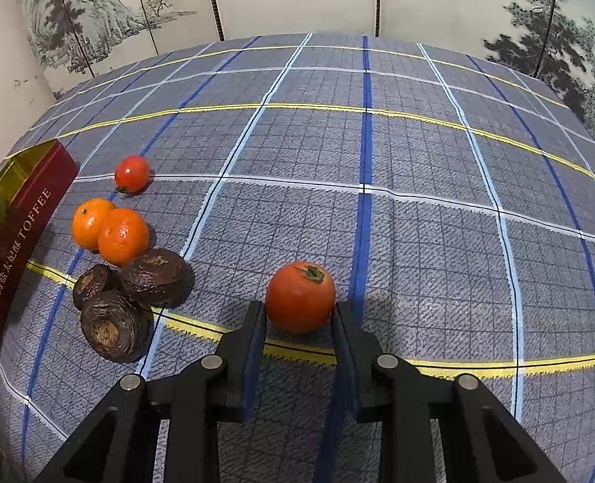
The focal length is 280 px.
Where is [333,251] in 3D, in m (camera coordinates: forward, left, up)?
(0.154, -0.020, -0.006)

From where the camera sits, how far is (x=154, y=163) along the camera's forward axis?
0.22 metres

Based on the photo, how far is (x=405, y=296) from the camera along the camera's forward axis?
13.5 centimetres

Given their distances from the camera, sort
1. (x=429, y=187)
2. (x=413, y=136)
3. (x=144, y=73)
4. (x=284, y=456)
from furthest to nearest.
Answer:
(x=144, y=73), (x=413, y=136), (x=429, y=187), (x=284, y=456)

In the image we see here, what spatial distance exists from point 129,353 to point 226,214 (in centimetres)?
10.6

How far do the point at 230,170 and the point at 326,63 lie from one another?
0.23 metres

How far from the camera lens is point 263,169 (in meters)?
0.20

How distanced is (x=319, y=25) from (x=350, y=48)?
44.1 centimetres

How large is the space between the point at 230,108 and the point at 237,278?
0.20 m

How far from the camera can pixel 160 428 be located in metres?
0.10

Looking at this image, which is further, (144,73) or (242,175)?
(144,73)

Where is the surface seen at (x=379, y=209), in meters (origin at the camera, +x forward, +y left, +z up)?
(0.168, -0.052, 0.020)

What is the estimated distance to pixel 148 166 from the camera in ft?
0.64

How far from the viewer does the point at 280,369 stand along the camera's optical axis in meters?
0.12

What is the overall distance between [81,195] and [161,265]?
176 mm

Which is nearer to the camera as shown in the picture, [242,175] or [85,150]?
[242,175]

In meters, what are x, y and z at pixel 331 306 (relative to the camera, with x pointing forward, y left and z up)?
(0.113, -0.014, -0.027)

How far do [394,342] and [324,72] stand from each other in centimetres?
31.0

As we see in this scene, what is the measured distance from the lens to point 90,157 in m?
0.25

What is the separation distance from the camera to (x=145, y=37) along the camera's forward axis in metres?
0.83

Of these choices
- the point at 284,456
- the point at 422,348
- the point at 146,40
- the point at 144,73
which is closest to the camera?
the point at 284,456

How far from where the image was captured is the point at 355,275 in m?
0.14
